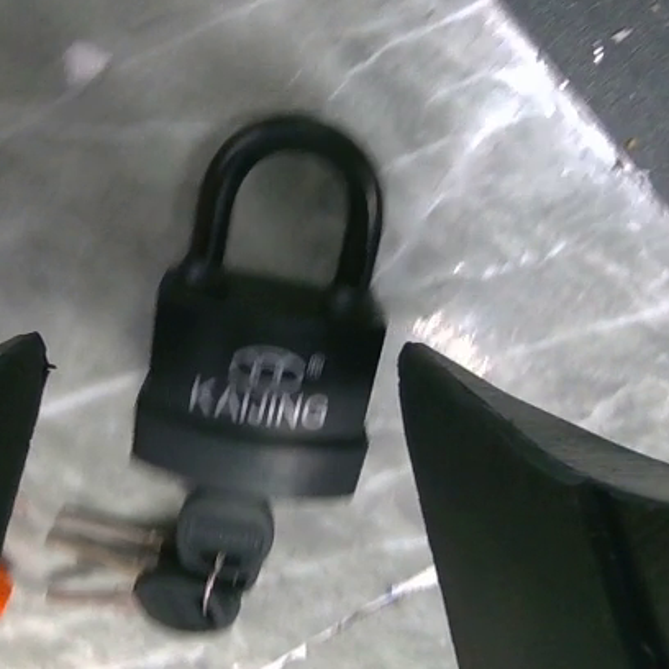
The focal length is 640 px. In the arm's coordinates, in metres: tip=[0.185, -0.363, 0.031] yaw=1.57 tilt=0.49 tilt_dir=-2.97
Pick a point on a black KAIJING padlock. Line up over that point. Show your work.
Black KAIJING padlock: pixel (258, 386)
Where the gripper would land: (221, 355)
Error right in the image ≈ 0.009 m
Error up in the image ≈ -0.004 m
Image right, in the arm's axes = (cos(yaw), sin(yaw)) = (cos(1.57), sin(1.57)) = (0.001, 1.000)
Image up, in the arm's axes = (-sin(yaw), cos(yaw)) = (-1.000, 0.001)
Move = error right × image right + error up × image up = 0.009 × (0.001, 1.000) + (-0.004) × (-1.000, 0.001) = (0.004, 0.009) m
New position = tip + move = (0.185, -0.363) + (0.004, 0.009) = (0.189, -0.354) m
Distance to move = √(0.004² + 0.009²) = 0.010 m
Lined up before moving (within 0.02 m)? 0.010 < 0.02, so yes
